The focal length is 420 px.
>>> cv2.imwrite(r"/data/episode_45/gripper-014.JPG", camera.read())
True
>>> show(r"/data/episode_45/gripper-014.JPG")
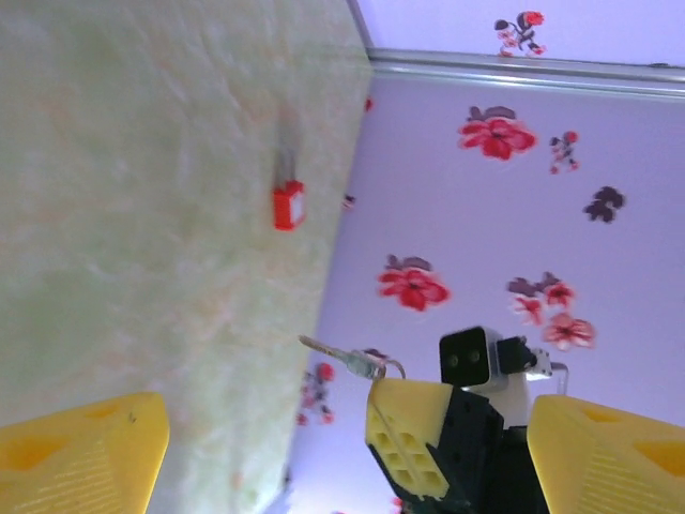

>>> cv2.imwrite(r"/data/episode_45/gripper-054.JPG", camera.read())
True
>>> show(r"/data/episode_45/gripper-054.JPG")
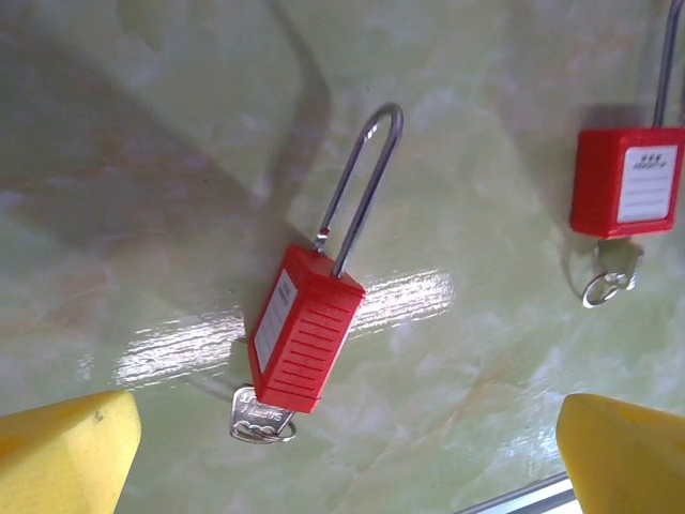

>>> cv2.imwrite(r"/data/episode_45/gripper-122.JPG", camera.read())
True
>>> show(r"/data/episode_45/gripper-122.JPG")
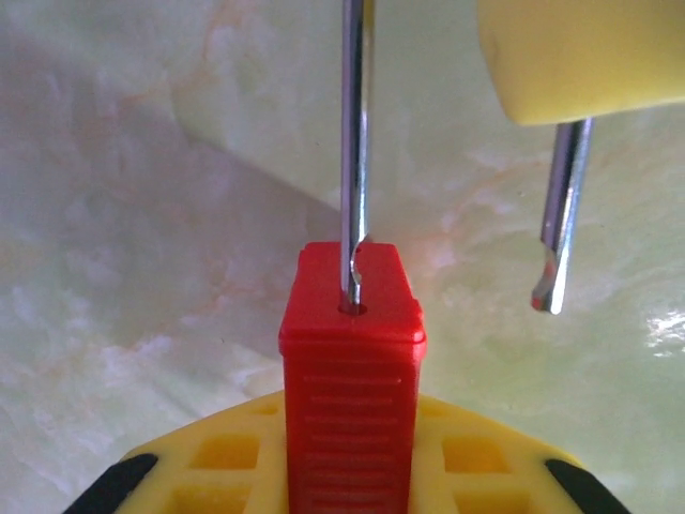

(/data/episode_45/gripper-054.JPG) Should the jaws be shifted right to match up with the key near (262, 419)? No
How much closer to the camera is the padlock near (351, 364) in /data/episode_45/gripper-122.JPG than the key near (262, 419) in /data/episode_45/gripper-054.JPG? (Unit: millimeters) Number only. 117
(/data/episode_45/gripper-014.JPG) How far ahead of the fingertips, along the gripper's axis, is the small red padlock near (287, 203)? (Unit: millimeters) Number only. 347
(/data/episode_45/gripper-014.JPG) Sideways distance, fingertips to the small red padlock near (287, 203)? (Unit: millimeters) left 66
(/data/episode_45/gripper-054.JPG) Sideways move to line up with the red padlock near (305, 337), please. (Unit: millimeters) left 13
